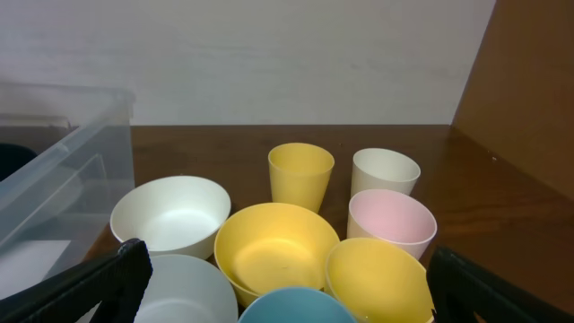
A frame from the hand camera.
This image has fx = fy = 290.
[request] is point (482, 122) closer than 56 in to the camera
[reply] Yes
[request] is point (169, 48) closer than 12 in to the camera
[reply] No
[request] is point (422, 150) closer than 10 in to the camera
[reply] No
[request] is point (30, 78) closer than 10 in to the camera
[reply] No
[request] is point (19, 201) closer than 3 in to the camera
[reply] No
[request] is point (176, 260) closer than 20 in to the camera
[reply] Yes
[request] Compute the depth of point (495, 187) in camera coordinates. In inches, please.
[reply] 18.8 in
